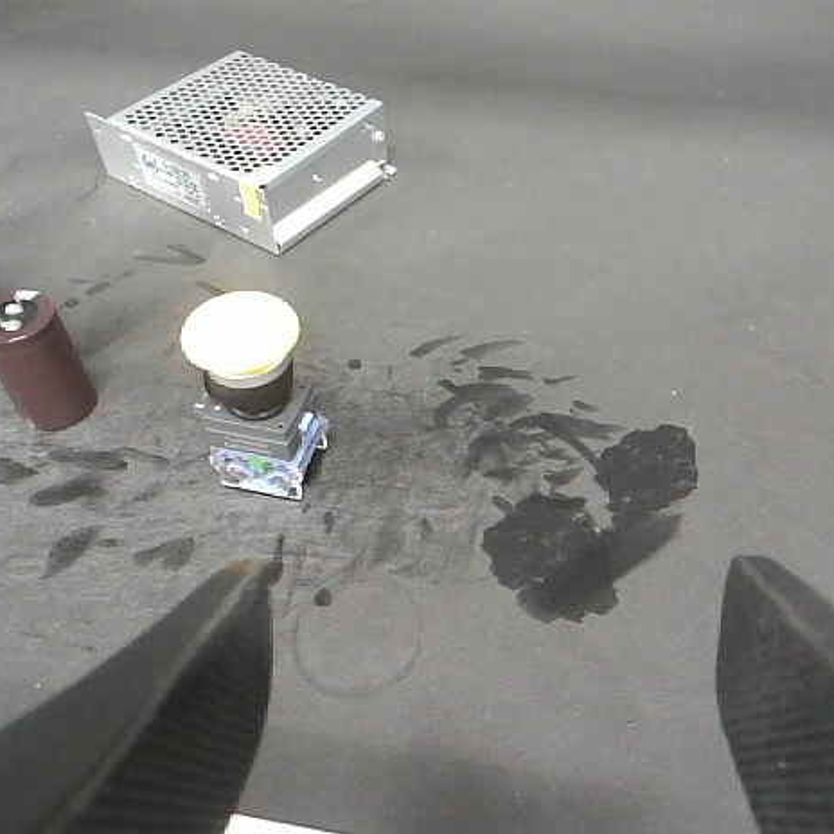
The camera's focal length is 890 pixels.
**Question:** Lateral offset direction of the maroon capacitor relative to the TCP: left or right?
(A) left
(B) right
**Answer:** A

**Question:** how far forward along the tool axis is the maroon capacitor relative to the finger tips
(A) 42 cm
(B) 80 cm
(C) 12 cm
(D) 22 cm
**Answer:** D

